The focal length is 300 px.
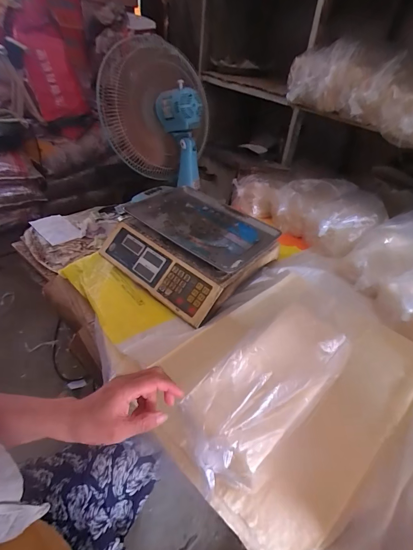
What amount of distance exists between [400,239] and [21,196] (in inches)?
65.23

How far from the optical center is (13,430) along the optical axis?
34.0cm

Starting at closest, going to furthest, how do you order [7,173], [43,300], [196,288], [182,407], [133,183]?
[182,407], [196,288], [43,300], [7,173], [133,183]

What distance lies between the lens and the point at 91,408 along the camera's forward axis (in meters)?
0.331

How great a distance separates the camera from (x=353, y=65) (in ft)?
2.706

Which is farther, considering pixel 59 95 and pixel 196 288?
pixel 59 95

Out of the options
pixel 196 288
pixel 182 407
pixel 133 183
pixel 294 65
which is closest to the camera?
pixel 182 407

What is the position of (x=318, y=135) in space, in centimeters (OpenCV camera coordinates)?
(47.0, -58.6, 124.0)

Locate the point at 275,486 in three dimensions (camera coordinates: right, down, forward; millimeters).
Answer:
(90, 277, 387)

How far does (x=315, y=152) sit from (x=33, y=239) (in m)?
1.179

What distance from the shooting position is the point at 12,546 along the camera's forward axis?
302 mm

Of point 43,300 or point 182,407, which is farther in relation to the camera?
point 43,300

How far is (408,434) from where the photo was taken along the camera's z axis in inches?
17.66

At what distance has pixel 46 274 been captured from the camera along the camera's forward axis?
0.819 meters

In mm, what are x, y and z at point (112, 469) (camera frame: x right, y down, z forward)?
(-151, 314, 478)

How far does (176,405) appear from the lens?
15.13 inches

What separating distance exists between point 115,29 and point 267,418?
195.0 cm

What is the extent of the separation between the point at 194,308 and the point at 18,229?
1.461 metres

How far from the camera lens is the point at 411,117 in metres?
0.711

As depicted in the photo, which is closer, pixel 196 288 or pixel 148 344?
pixel 148 344

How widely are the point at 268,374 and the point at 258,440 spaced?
74 millimetres

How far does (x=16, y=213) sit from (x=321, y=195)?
150.5cm

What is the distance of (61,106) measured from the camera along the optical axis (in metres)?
1.611
